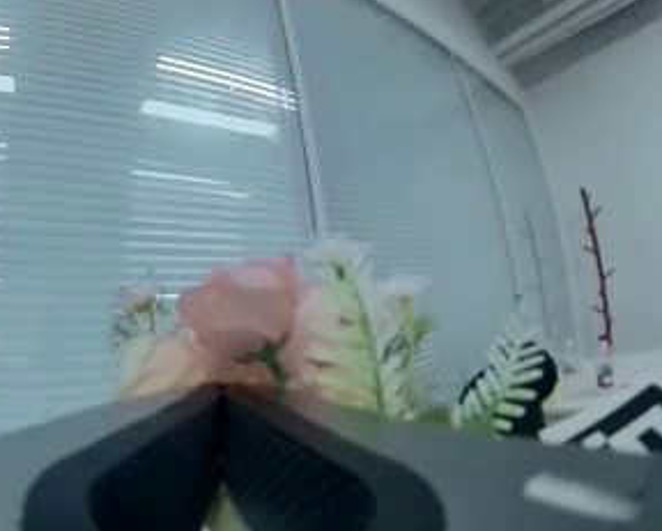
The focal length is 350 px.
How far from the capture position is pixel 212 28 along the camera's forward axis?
688 millimetres

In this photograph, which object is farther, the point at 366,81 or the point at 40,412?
the point at 366,81

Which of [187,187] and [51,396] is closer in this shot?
[51,396]

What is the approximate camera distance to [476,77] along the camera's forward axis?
1909 mm

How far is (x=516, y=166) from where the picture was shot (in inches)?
77.94

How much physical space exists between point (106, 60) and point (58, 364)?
1.893ft

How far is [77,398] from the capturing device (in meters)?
0.418

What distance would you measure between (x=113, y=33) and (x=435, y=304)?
1.113m

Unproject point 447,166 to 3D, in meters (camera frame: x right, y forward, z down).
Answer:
(0.448, 1.320, -0.357)

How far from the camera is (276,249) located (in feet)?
2.360

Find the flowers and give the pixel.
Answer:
[249,320]

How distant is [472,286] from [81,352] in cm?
122.4

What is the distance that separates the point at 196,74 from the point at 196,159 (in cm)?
21.4

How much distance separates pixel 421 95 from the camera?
132.2 centimetres

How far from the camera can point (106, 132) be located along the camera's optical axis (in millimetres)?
489

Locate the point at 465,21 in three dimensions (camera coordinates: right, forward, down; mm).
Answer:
(1054, 2151, -1618)

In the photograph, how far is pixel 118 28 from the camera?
0.517 metres

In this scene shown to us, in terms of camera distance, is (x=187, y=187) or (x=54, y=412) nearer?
(x=54, y=412)
